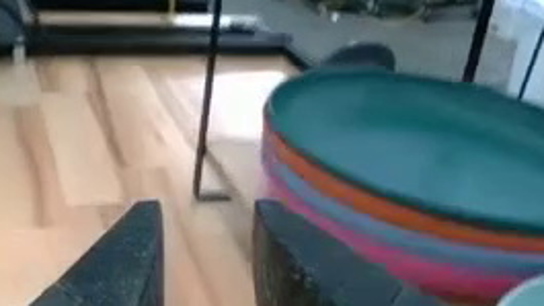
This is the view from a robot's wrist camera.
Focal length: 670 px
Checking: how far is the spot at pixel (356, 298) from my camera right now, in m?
Approximately 0.076 m
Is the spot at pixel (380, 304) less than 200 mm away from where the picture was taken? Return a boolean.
True
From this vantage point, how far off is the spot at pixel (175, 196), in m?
Approximately 0.473 m
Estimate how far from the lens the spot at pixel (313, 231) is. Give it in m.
Approximately 0.096 m
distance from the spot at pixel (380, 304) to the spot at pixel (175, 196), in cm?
Approximately 40.8 cm
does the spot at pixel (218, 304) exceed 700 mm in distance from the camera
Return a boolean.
False
